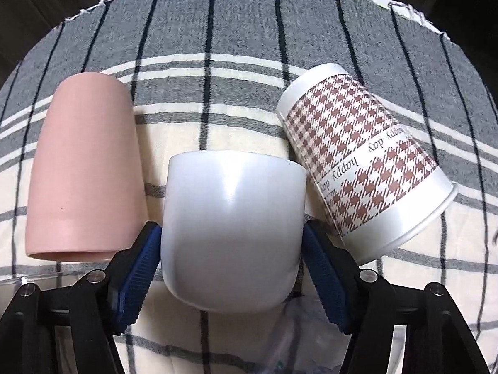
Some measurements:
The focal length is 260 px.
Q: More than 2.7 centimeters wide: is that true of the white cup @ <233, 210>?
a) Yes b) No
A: a
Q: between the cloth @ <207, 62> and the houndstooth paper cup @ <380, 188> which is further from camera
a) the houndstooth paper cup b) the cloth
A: b
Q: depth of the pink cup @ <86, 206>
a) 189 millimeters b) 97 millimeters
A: b
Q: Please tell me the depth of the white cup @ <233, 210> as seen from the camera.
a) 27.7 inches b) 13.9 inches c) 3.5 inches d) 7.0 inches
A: c
